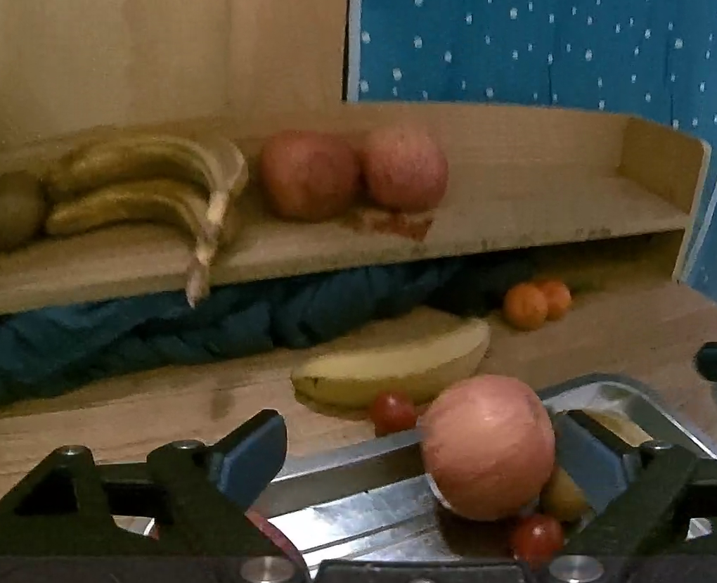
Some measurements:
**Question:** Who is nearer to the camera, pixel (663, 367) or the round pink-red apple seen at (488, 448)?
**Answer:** The round pink-red apple seen at (488, 448)

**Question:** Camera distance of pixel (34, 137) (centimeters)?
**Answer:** 33.5 centimetres

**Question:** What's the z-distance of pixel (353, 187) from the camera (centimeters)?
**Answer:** 34.9 centimetres

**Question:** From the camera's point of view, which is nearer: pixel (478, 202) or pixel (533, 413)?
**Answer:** Pixel (533, 413)

